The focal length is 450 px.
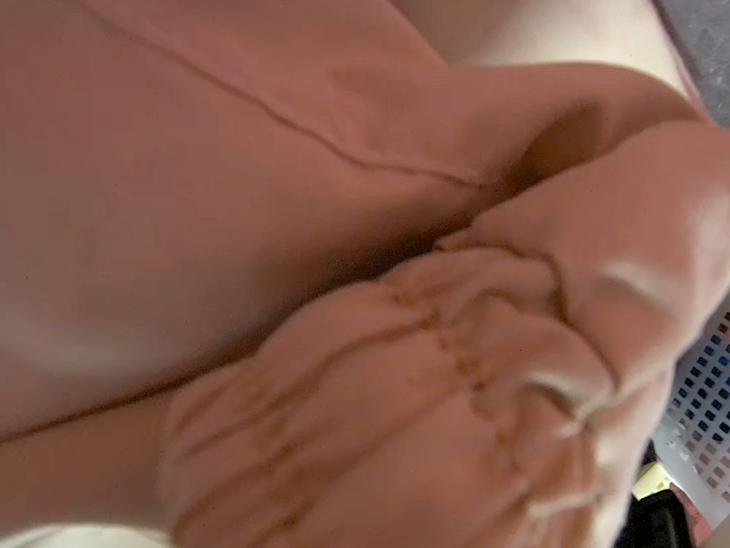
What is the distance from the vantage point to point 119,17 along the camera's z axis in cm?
7.7

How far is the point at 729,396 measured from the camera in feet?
1.042

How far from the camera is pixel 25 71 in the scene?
3.00 inches

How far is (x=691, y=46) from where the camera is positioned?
0.185 meters

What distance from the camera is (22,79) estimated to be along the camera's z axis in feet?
0.250

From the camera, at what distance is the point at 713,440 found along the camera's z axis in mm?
322

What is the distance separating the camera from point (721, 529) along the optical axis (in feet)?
0.542
